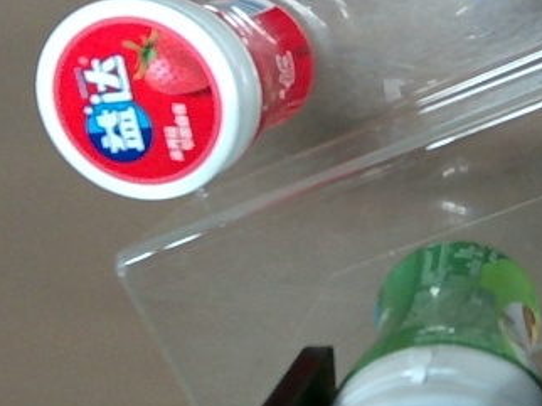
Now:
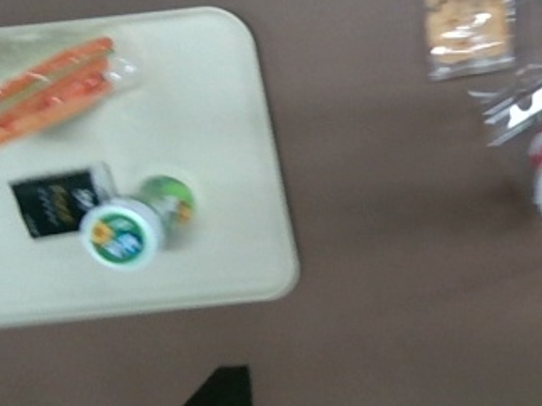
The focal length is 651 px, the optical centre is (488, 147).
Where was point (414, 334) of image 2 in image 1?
[69, 356]
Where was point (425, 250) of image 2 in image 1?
[93, 221]
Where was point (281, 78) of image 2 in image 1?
out of view
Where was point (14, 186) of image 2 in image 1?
out of view
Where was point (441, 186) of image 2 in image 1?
hidden
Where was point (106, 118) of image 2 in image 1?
out of view
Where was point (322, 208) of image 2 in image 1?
out of view
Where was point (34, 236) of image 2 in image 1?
out of view
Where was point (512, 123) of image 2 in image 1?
hidden
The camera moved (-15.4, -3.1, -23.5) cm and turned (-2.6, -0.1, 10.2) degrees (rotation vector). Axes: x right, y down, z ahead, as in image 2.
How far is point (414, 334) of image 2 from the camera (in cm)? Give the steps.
Same point in image 1: (69, 356)
Lens distortion: too large to triangulate
Estimated depth: about 62.5 cm
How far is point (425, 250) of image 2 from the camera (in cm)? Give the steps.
Same point in image 1: (93, 221)
Lens distortion: small
With the camera's turn undone = (93, 221) rotated by (2.6, 0.1, -10.2) degrees = (114, 259)
Disparity in x = 114 - 425 = -311 px
Pixels from centre = 114 - 488 = -374 px
Depth = (focal length * move right - pixels from centre * move ahead) / disparity = (651 * (-15.4) - (-374) * (-23.5)) / (-311) = (-10025.4 - 8789) / (-311) = -18814.4 / (-311) = 60.5 cm
